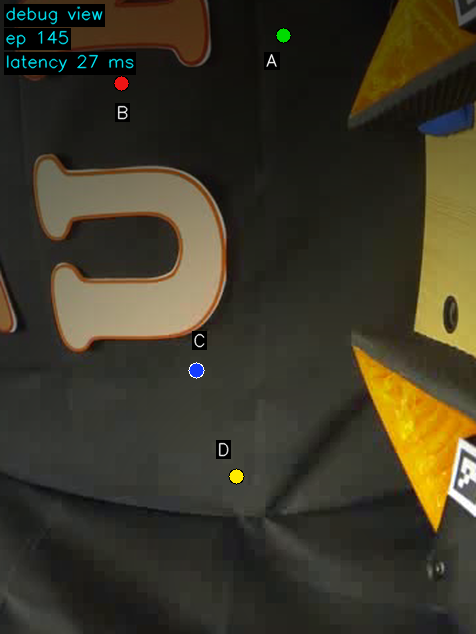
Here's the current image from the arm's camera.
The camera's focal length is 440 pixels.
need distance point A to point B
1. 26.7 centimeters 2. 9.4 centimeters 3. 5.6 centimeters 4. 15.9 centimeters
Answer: 1
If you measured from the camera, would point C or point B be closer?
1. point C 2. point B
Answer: 2
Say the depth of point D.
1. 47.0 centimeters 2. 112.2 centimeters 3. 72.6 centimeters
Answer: 3
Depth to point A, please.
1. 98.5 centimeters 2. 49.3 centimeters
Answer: 2
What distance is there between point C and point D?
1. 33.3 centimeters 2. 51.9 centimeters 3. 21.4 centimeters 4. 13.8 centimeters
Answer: 3
